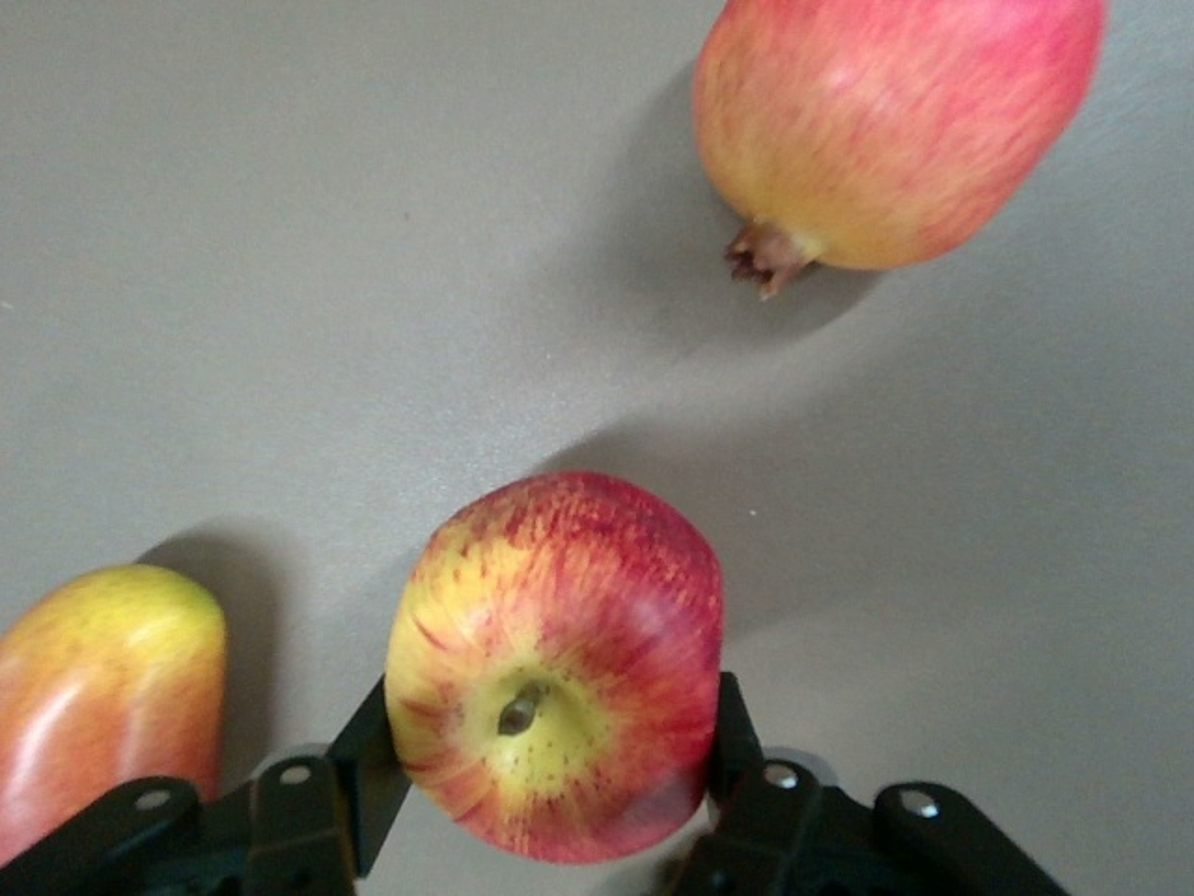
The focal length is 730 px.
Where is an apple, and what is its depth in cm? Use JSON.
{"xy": [553, 661], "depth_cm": 12.1}
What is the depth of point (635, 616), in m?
0.122
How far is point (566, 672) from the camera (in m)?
0.122
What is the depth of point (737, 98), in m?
0.142
